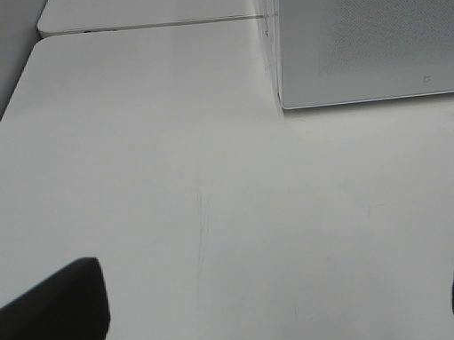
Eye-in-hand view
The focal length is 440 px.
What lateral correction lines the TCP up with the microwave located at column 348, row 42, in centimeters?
Right 7.2 centimeters

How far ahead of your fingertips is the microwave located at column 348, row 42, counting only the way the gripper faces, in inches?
14.2 inches

